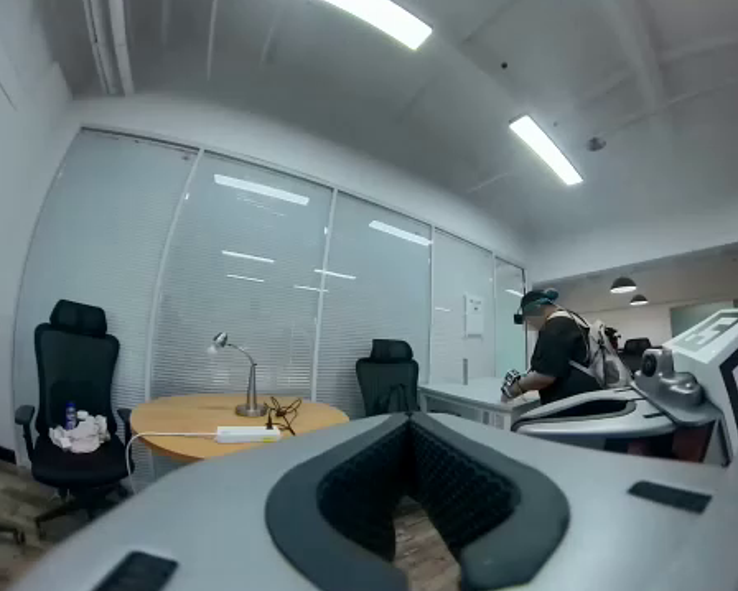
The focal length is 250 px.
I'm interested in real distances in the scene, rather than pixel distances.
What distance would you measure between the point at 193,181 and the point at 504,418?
263.4cm

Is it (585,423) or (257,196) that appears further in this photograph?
(257,196)

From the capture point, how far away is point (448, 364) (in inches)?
94.44

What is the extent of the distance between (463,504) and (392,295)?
7.020 ft

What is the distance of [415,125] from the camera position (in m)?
2.548

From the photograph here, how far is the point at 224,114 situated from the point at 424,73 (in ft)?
6.129

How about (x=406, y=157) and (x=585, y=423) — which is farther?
(x=406, y=157)

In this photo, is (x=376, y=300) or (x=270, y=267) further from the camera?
(x=376, y=300)

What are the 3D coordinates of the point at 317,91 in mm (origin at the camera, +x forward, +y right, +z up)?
(2117, -591, 2067)

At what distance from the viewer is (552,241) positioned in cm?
335.3

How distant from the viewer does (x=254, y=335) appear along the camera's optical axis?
5.353 ft

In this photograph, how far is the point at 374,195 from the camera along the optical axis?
2.269 m

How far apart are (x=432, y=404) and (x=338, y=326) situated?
1125 mm

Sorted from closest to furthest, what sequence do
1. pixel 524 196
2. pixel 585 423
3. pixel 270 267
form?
pixel 585 423 → pixel 270 267 → pixel 524 196

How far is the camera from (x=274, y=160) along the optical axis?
185.1 centimetres

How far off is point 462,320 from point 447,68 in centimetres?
262.5

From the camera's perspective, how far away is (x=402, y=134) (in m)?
2.581

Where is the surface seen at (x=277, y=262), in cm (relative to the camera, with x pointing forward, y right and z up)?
(177.5, -66.5, 23.6)

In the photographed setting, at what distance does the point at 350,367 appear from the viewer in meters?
1.908

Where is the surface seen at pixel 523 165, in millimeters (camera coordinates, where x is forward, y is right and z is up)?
(2707, 2023, 1780)

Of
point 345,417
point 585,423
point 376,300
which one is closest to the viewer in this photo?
point 585,423

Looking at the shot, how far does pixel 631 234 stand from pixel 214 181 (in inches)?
194.62

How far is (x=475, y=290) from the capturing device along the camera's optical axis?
277.0 centimetres
